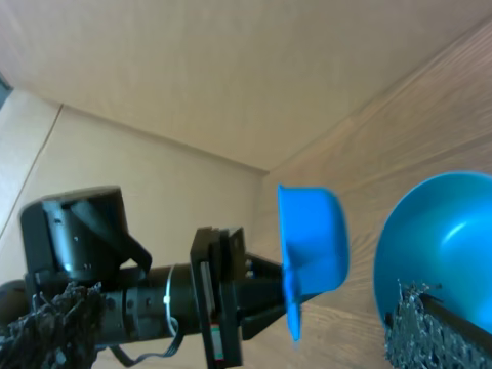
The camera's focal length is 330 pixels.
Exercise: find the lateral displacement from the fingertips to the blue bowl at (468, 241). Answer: For the blue bowl at (468, 241): 20.7 cm to the right.
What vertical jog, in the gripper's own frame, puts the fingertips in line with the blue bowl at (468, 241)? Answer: The gripper's vertical error to the blue bowl at (468, 241), expressed in its own frame, is 11.0 cm down.
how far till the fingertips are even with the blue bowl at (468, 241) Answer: Around 19.2 cm forward.
